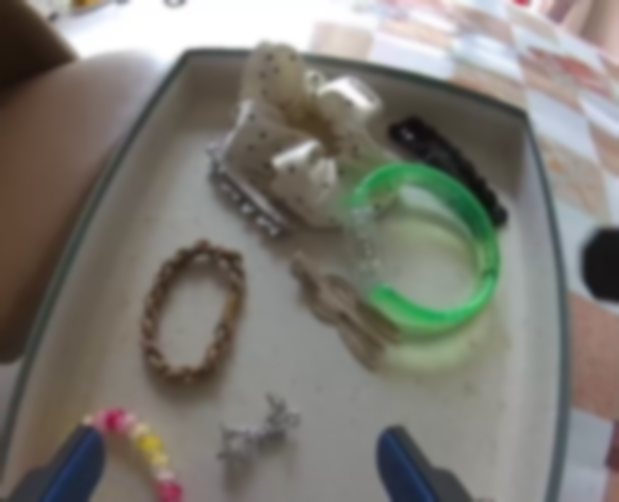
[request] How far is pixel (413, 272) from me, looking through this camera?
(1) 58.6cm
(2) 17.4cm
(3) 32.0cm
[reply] (2)
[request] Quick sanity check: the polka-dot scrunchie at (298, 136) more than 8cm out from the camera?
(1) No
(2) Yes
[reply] (2)
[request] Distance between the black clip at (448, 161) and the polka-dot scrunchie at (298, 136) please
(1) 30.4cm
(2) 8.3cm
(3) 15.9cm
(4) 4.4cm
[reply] (2)
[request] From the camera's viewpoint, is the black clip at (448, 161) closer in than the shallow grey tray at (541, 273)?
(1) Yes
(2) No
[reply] (2)
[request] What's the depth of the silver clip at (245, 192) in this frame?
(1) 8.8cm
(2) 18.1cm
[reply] (2)
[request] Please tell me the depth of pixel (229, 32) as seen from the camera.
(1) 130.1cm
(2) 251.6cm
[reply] (1)
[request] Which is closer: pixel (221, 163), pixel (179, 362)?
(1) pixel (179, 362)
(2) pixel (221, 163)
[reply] (1)
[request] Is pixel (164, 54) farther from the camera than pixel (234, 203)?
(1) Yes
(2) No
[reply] (1)
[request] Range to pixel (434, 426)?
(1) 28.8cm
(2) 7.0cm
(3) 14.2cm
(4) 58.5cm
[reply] (3)
